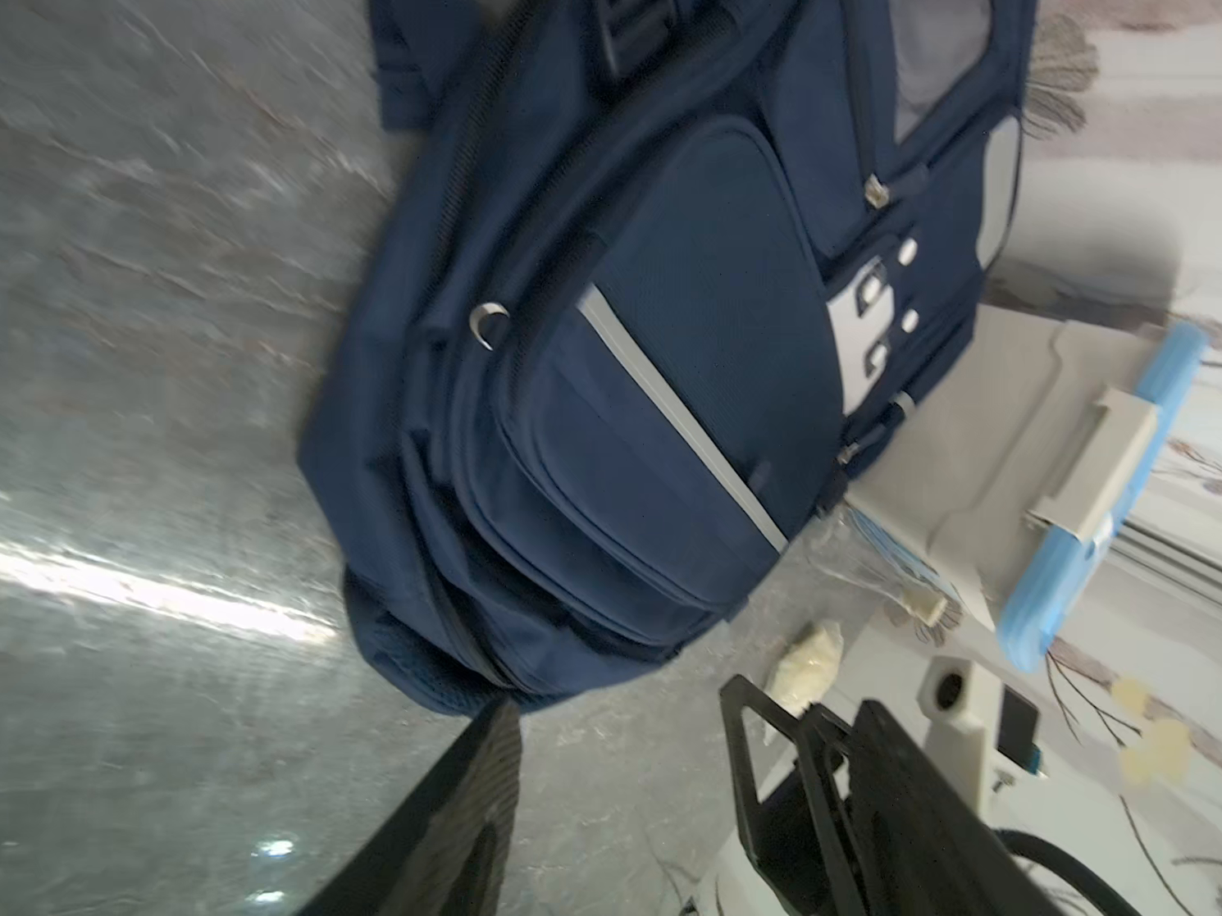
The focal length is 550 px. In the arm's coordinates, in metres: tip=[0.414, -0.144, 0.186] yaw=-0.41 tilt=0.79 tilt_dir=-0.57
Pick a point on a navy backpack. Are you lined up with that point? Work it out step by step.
Navy backpack: at (667, 303)
Spot straight below the gripper: (372, 412)
Gap right in the picture ≈ 0.106 m
Gap up in the picture ≈ 0.011 m
Picture right, in the arm's axes = (cos(yaw), sin(yaw)) = (cos(-0.41), sin(-0.41)) = (0.917, -0.399)
Picture up, in the arm's axes = (-sin(yaw), cos(yaw)) = (0.399, 0.917)
Move = gap right · picture right + gap up · picture up = 0.106 · (0.917, -0.399) + 0.011 · (0.399, 0.917) = (0.102, -0.032) m
Goal = tip + move = (0.414, -0.144) + (0.102, -0.032) = (0.516, -0.176) m
Length of the move = √(0.102² + (-0.032)²) = 0.107 m
Lined up (within 0.02 m)? 0.107 ≥ 0.02, so no
